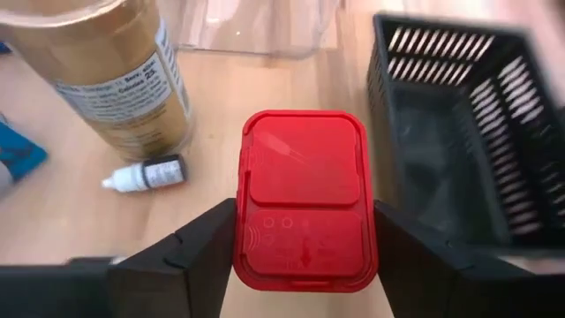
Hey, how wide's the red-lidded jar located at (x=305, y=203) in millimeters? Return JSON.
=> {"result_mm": 46}
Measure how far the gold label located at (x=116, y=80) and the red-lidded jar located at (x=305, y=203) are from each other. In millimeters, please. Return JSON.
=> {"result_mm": 91}
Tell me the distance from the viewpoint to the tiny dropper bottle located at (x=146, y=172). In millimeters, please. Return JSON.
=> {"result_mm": 172}
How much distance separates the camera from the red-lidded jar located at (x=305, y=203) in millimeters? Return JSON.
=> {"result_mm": 96}
